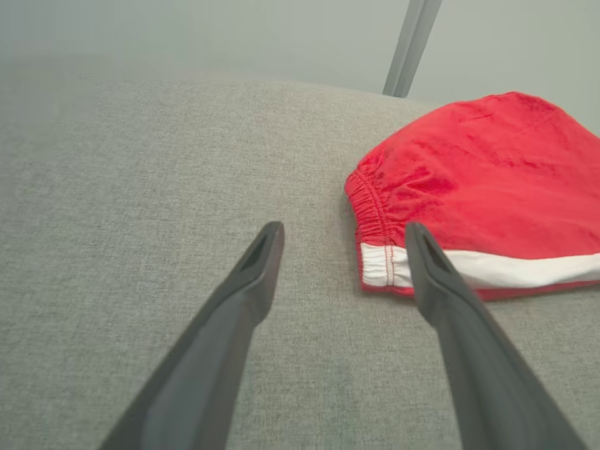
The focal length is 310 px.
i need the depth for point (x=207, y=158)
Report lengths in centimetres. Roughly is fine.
Approximately 24 cm.
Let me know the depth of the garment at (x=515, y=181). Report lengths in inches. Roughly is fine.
Approximately 9 in.
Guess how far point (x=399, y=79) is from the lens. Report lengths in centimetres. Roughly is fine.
Approximately 69 cm.
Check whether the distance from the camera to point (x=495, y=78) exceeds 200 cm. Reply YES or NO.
NO.
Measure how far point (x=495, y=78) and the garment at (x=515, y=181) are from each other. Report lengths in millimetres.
Approximately 656 mm.
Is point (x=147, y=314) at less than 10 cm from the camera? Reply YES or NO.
NO.
